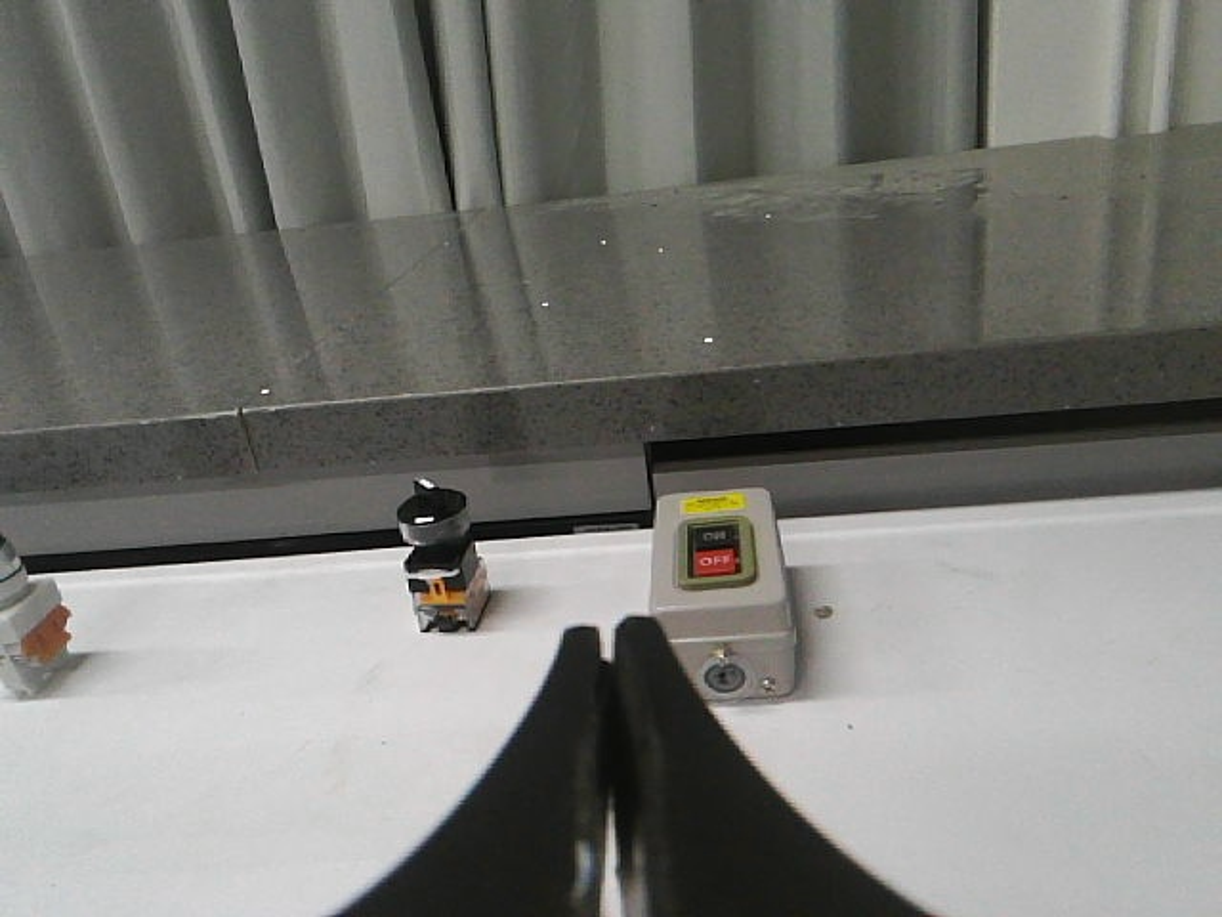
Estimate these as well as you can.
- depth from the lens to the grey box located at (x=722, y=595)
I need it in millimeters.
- It's roughly 381 mm from the lens.
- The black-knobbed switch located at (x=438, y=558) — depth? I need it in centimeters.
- I'd estimate 45.1 cm.
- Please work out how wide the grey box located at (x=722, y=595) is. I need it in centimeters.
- Approximately 5.7 cm.
